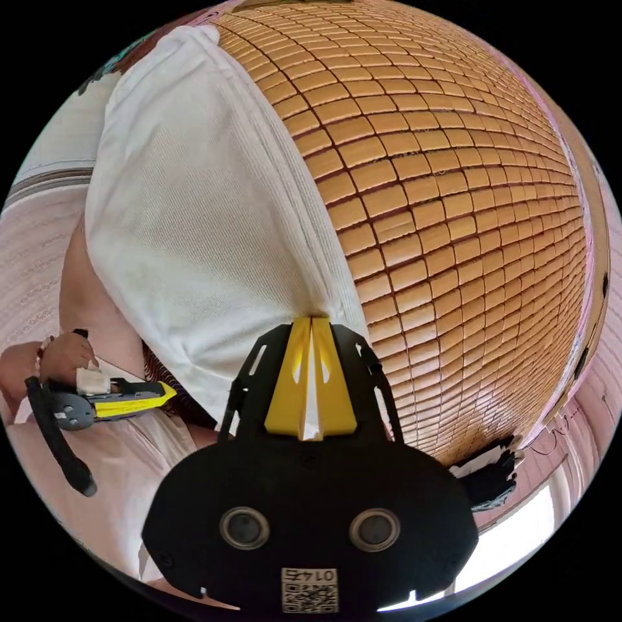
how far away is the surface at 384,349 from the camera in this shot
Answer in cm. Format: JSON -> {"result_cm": 14.6}
